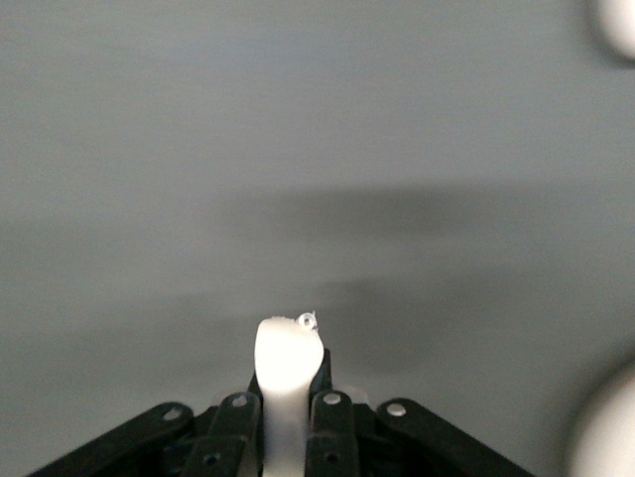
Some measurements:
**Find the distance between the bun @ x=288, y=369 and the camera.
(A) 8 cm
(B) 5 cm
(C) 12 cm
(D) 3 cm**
C

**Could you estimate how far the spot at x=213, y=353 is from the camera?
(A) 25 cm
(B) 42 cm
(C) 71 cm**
A

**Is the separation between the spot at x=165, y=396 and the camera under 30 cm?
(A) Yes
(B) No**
A

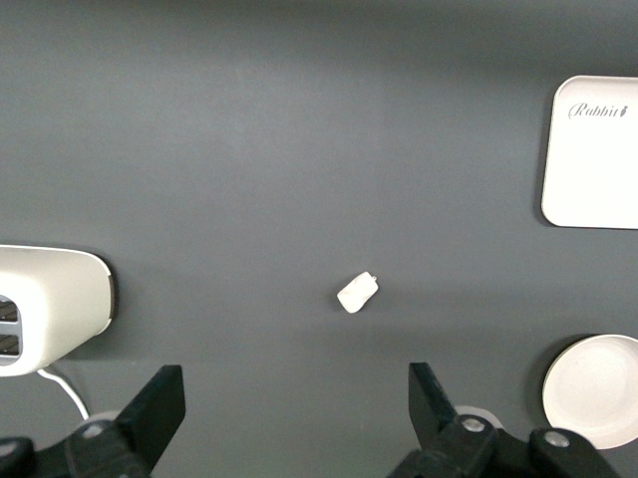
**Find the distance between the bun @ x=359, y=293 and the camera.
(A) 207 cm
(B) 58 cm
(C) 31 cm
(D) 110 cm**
B

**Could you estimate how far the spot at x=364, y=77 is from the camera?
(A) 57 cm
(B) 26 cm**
A

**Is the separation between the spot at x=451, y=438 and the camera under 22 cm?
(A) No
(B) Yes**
B

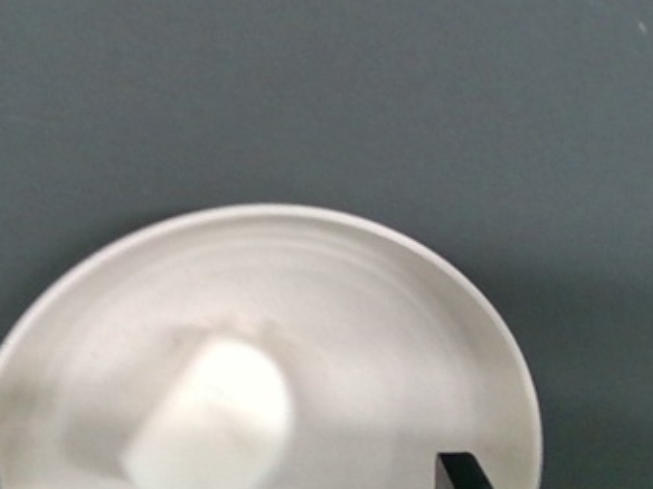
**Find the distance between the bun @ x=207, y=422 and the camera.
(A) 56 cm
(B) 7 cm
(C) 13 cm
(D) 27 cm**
D

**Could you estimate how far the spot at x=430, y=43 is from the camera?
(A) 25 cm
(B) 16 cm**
A

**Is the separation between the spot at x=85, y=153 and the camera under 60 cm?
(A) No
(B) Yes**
B

